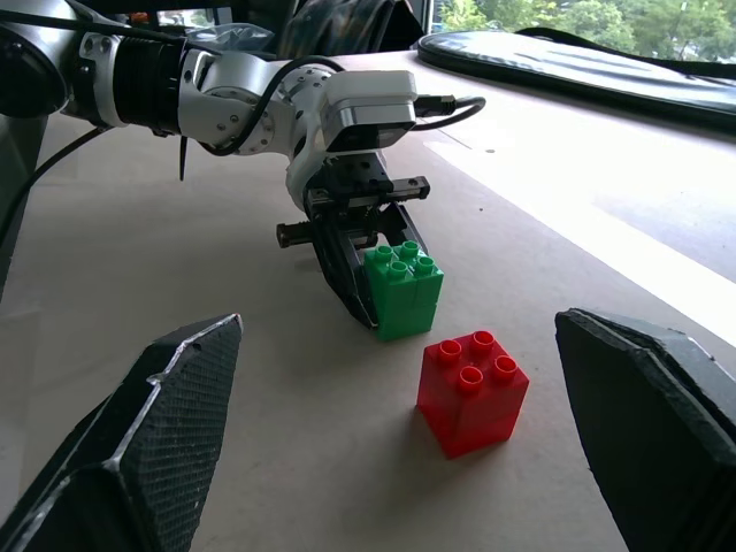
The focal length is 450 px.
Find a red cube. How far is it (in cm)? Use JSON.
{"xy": [474, 385], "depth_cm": 16.6}
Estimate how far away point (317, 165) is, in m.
0.260
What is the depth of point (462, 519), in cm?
16.1
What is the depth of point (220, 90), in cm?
29.0
